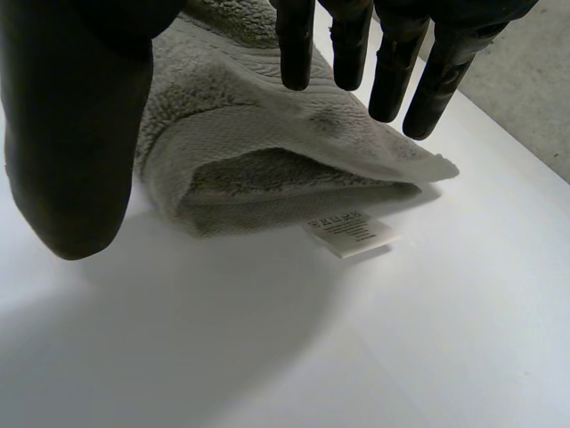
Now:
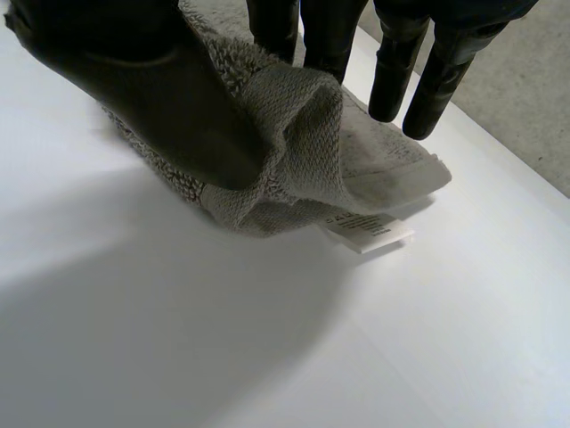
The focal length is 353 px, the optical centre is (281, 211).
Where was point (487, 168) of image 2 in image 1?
[497, 166]
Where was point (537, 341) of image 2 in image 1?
[529, 337]
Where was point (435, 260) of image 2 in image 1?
[433, 260]
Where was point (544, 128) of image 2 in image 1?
[561, 125]
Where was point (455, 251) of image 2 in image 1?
[454, 250]
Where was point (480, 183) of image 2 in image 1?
[487, 182]
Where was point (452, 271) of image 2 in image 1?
[449, 270]
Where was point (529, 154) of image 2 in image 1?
[544, 151]
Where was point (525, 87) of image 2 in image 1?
[543, 83]
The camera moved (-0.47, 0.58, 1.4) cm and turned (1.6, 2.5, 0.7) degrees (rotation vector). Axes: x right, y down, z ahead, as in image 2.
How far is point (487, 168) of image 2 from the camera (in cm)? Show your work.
Match in image 1: (497, 166)
Lens distortion: small
Without the rotation = (497, 166) rotated by (-1.6, -2.5, -0.7) degrees = (475, 175)
Parallax in x = 475 − 487 = -12 px
Pixels from centre = 475 − 281 = 194 px
Depth = (focal length × move right − pixels from centre × move ahead) / parallax = (353 × (-0.47) − 194 × 1.4) / (-12) = (-165.91 − 271.6) / (-12) = -437.51 / (-12) = 36.5 cm
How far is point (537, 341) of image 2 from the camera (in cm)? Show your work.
Match in image 1: (529, 337)
Lens distortion: small
Without the rotation = (529, 337) rotated by (-1.6, -2.5, -0.7) degrees = (511, 341)
Parallax in x = 511 − 537 = -26 px
Pixels from centre = 511 − 281 = 230 px
Depth = (focal length × move right − pixels from centre × move ahead) / parallax = (353 × (-0.47) − 230 × 1.4) / (-26) = (-165.91 − 322) / (-26) = -487.91 / (-26) = 18.8 cm
